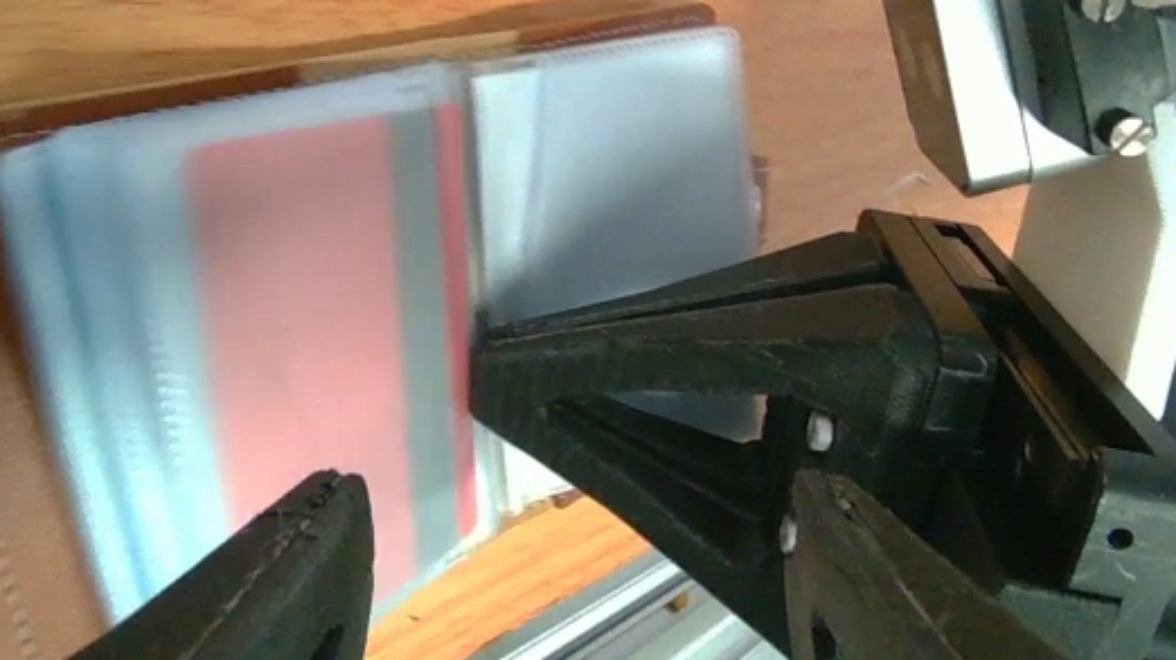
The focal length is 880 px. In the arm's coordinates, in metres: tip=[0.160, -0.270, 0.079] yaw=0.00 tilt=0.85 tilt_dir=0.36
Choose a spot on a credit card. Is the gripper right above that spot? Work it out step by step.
Credit card: at (314, 332)
Spot straight below the gripper: (302, 382)
Error right in the image: about 0.003 m
Error up in the image: about 0.007 m
Image right, in the arm's axes = (cos(yaw), sin(yaw)) = (cos(0.00), sin(0.00)) = (1.000, 0.000)
Image up, in the arm's axes = (-sin(yaw), cos(yaw)) = (0.000, 1.000)
Move = error right * image right + error up * image up = 0.003 * (1.000, 0.000) + 0.007 * (0.000, 1.000) = (0.003, 0.007) m
Goal = tip + move = (0.160, -0.270) + (0.003, 0.007) = (0.163, -0.263) m
Length of the move = sqrt(0.003^2 + 0.007^2) = 0.008 m
Lined up (within 0.02 m)? 0.008 < 0.02, so yes
